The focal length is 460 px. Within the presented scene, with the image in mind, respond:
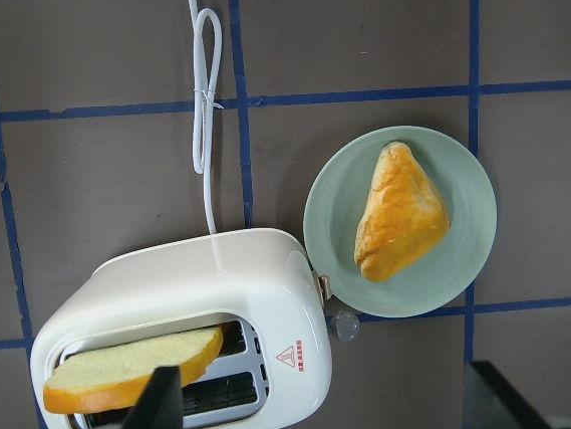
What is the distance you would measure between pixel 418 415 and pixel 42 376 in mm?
408

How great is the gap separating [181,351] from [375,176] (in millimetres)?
256

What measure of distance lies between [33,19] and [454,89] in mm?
422

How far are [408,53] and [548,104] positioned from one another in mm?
159

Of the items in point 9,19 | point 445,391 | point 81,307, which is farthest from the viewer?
point 445,391

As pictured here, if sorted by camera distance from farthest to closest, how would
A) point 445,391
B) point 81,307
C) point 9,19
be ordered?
point 445,391
point 9,19
point 81,307

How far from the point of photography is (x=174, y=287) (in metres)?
0.353

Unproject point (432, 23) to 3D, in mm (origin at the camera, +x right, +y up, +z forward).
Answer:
(147, 191, 458)

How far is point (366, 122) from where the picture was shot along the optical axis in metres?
0.476

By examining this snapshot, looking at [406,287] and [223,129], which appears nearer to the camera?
[223,129]

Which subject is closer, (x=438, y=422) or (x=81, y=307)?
(x=81, y=307)

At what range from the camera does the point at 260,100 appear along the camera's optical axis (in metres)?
0.467

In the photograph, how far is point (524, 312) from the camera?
1.726 ft

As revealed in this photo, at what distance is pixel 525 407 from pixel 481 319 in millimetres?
445

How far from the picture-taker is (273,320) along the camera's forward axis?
0.341 m

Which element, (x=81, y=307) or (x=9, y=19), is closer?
(x=81, y=307)

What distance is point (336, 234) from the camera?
0.494 meters

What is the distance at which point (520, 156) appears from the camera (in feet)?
1.605

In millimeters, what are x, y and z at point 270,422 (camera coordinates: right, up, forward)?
(-12, -159, 359)

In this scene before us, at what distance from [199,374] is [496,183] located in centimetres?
37.0

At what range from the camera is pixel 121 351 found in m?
0.323

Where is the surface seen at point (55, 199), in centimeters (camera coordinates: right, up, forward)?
(-23.7, 1.6, 47.8)

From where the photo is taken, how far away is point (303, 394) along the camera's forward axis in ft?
1.161
